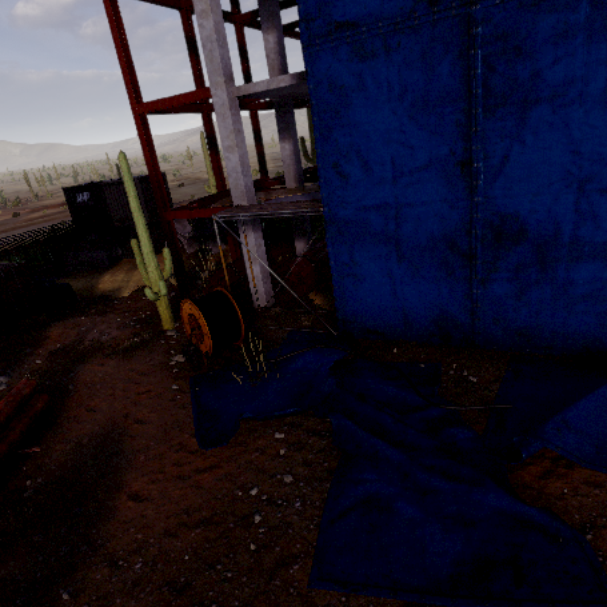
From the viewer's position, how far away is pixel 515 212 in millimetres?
9818

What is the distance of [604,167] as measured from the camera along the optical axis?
8763mm

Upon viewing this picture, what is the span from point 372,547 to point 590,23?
10118 mm

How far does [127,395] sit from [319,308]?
279 inches

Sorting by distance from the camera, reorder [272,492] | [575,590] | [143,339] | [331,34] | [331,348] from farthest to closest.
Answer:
[143,339] > [331,348] > [331,34] > [272,492] > [575,590]

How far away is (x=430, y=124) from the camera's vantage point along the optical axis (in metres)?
9.87

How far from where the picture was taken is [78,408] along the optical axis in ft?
38.3

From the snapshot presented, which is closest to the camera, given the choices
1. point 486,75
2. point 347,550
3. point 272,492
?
point 347,550

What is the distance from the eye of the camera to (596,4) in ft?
25.8

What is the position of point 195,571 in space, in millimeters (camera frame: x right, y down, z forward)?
(-1685, 4170, 6729)

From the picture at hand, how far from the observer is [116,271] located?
23.5 meters

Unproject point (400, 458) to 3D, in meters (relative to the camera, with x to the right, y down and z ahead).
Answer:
(1.80, 2.86, 7.98)

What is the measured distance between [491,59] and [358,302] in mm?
6706

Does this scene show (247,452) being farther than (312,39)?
No

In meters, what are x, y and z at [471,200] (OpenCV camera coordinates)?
(4.00, -2.45, 10.13)

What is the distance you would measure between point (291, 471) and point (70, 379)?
8543 mm

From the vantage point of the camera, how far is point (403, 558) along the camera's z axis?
6381 mm

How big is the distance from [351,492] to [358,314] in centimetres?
606

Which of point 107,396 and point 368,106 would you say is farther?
point 107,396

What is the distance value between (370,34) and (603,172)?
5894 mm

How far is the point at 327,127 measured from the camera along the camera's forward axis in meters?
11.0

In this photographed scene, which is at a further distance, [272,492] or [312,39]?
[312,39]

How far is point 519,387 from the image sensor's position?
380 inches
